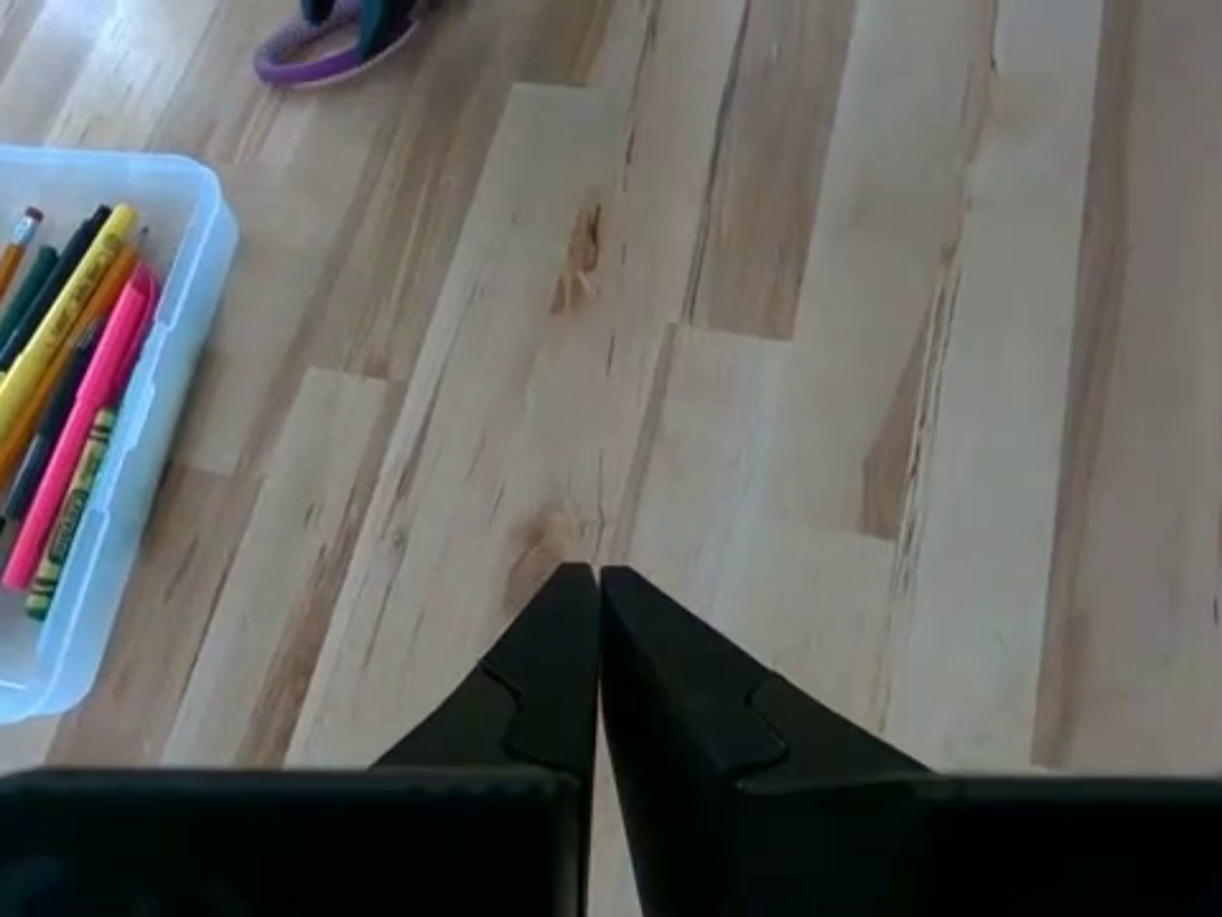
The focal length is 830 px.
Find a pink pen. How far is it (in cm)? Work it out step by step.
Location: (126, 329)
Opposite edges: (6, 587), (152, 273)
Size in the image = √((152 − 6)² + (587 − 273)²) = 346 px
Real size ≈ 13.6 cm
Depth = focal length × real size ÷ size in the image = 830 × 13.6 ÷ 346 = 32.6 cm
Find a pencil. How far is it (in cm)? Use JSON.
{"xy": [11, 253], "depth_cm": 35.3}
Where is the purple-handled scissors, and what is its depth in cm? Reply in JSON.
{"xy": [380, 42], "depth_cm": 36.2}
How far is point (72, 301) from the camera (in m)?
0.33
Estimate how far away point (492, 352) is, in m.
0.31
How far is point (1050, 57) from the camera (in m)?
0.31
